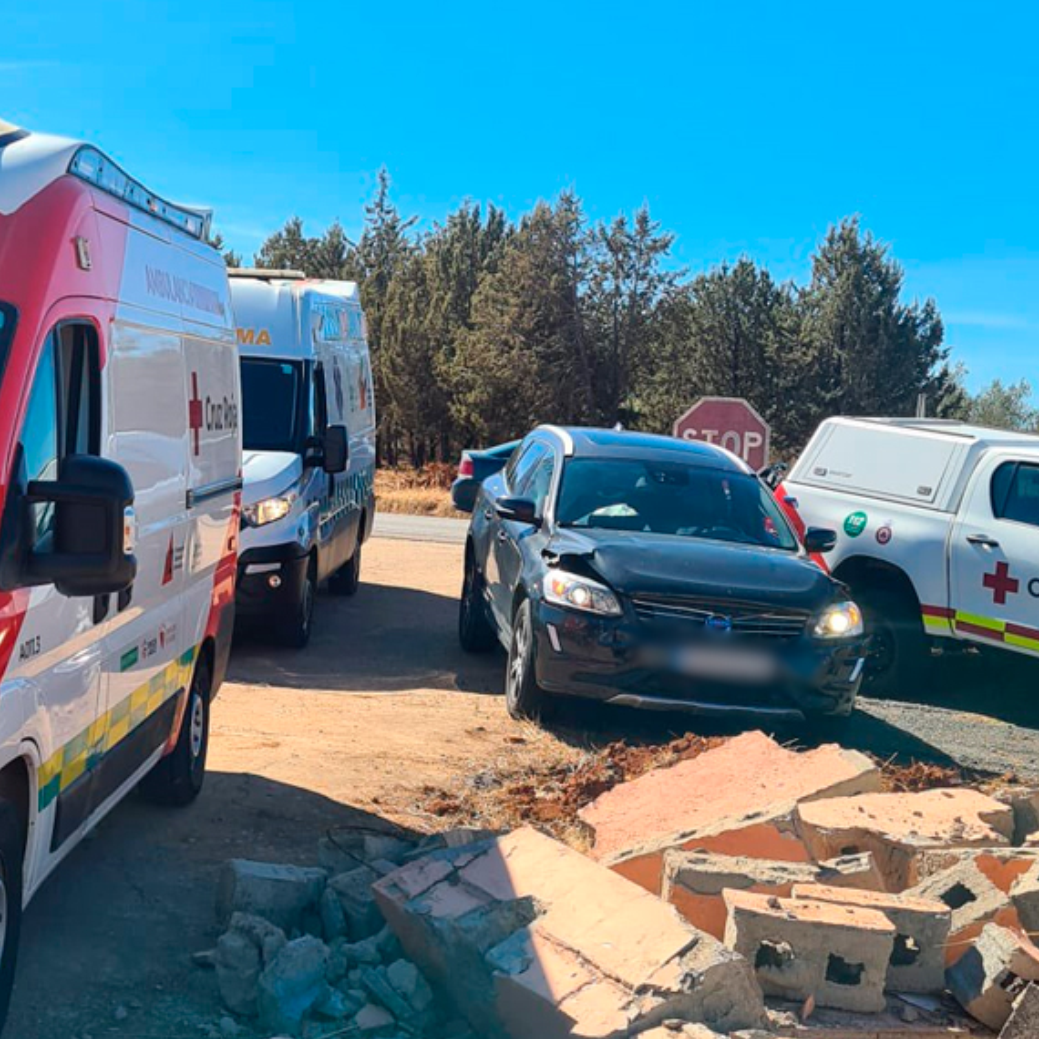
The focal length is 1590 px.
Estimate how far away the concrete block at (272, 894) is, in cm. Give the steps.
Endpoints: (219, 880), (323, 894)
Real span ≈ 36.3 cm
Span in the image = √((323 - 219)² + (894 - 880)²) = 105 px
Distance = focal length · real span / span in the image = 1590 · 36.3 / 105 = 549.7 cm
